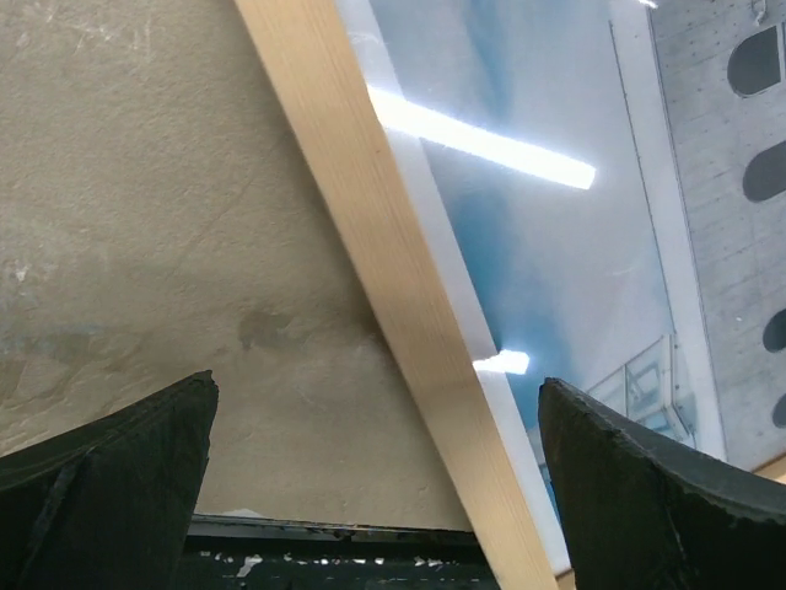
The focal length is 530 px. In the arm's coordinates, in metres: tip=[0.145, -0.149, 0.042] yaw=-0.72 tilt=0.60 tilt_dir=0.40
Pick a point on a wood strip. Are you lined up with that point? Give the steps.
Wood strip: pixel (299, 33)
Going straight down, the gripper lands at: (356, 347)
Error right in the image ≈ -0.016 m
Error up in the image ≈ 0.090 m
Image right, in the arm's axes = (cos(yaw), sin(yaw)) = (cos(-0.72), sin(-0.72)) = (0.752, -0.659)
Image up, in the arm's axes = (-sin(yaw), cos(yaw)) = (0.659, 0.752)
Move = error right * image right + error up * image up = -0.016 * (0.752, -0.659) + 0.090 * (0.659, 0.752) = (0.047, 0.078) m
Goal = tip + move = (0.145, -0.149) + (0.047, 0.078) = (0.192, -0.071) m
Length of the move = sqrt(0.047^2 + 0.078^2) = 0.091 m
Lined up (within 0.02 m)? 0.091 >= 0.02, so no
